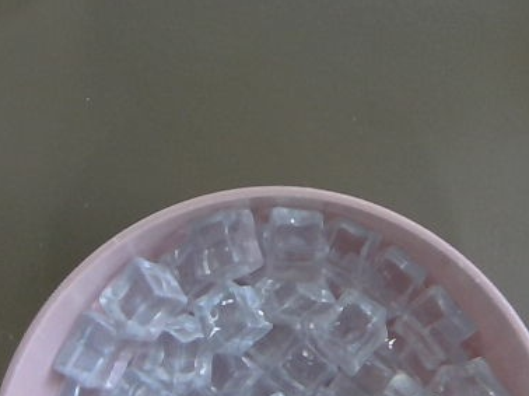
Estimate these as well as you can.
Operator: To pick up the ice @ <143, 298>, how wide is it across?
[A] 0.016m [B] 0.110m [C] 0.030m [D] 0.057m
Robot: C
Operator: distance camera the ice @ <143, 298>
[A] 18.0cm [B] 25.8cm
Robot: B
